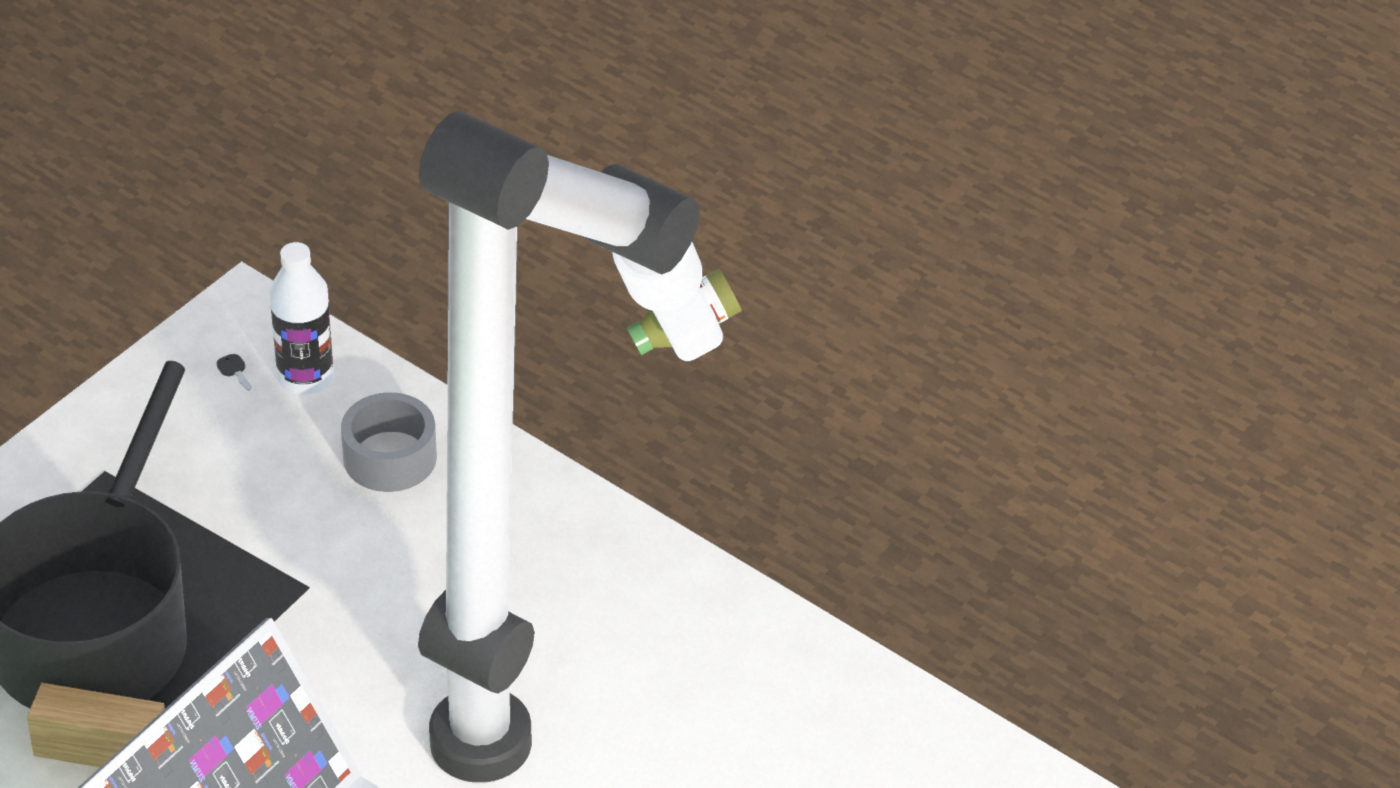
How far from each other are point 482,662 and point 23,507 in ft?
1.729

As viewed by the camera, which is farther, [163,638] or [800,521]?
[800,521]

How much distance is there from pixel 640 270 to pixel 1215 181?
2.228 metres

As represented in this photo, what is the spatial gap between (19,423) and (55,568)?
1.393 m

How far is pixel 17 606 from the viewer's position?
12.707 feet

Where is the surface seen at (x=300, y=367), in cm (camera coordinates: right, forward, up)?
(-41.9, 406.7, 2.8)

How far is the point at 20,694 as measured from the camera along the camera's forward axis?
12.390 feet

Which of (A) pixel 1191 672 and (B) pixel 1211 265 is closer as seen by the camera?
(A) pixel 1191 672

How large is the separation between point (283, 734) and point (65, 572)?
374 millimetres

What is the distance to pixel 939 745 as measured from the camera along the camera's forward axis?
376.9cm

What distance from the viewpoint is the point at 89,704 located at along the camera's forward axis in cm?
371.5

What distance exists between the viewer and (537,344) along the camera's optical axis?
5370 mm

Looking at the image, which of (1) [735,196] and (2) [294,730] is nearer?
(2) [294,730]

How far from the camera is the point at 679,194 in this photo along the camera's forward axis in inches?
137.08

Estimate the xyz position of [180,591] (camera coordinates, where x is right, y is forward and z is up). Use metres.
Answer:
(-0.506, 3.778, -0.192)

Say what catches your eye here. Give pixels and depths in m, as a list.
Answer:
- block (85, 723): 3.698 m

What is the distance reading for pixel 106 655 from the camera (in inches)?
146.30

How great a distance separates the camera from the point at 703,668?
3.835 meters
